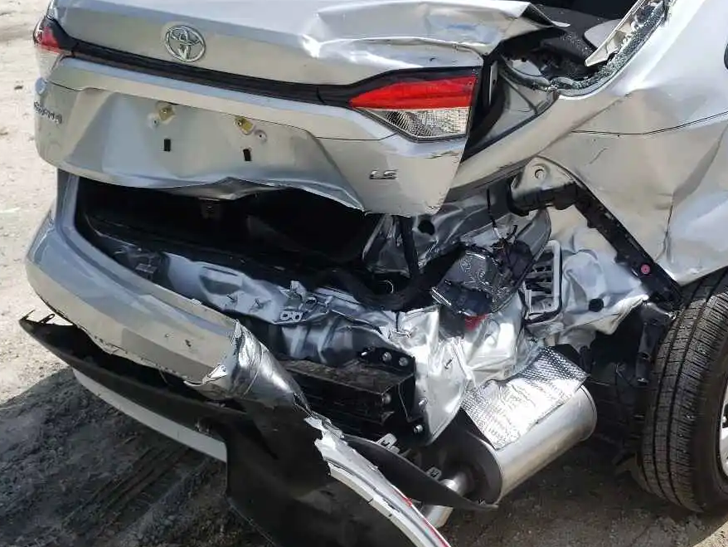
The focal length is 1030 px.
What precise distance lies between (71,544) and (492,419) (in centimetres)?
134

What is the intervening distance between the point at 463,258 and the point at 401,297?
0.75 feet

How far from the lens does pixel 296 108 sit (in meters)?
2.40

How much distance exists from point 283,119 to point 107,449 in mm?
1601

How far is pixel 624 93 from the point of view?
255 cm

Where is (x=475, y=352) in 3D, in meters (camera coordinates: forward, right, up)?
(2.58, 0.28, -0.20)

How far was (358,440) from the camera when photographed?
234 centimetres

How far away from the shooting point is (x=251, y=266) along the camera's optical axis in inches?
106

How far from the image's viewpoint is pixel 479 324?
2.59 meters

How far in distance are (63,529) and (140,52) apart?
1444mm

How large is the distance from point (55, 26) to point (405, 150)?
1.15m

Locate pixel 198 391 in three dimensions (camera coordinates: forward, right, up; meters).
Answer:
(2.56, -0.40, -0.29)

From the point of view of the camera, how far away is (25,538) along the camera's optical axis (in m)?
3.12

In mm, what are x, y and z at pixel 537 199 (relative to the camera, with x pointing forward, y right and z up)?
(2687, 457, 194)

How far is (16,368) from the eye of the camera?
13.3 ft

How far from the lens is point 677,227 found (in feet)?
8.78

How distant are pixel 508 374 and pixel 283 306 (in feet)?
1.97

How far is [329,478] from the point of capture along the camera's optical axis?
235 cm
